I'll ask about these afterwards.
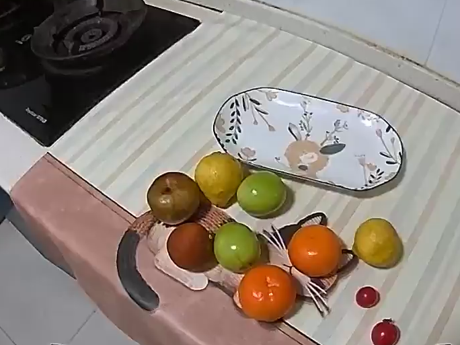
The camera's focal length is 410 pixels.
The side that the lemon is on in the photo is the right.
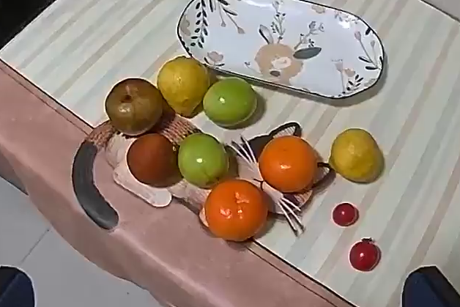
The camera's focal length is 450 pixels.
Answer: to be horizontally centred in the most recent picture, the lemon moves left.
